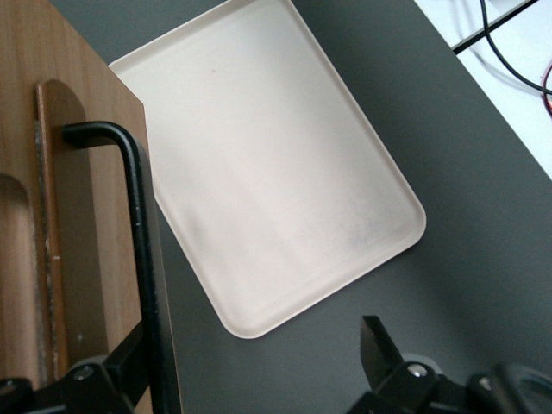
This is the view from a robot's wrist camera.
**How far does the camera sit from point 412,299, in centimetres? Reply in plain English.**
From where the picture was taken, point 412,299 is about 39.4 centimetres away.

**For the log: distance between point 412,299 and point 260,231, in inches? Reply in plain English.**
distance from point 412,299 to point 260,231 is roughly 7.8 inches

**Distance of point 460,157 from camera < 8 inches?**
nope

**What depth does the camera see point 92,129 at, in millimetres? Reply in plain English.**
In camera coordinates, point 92,129 has a depth of 144 millimetres.

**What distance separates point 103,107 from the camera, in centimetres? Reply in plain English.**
From the viewpoint of this photo, point 103,107 is 19.2 centimetres away.

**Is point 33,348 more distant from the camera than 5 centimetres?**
yep

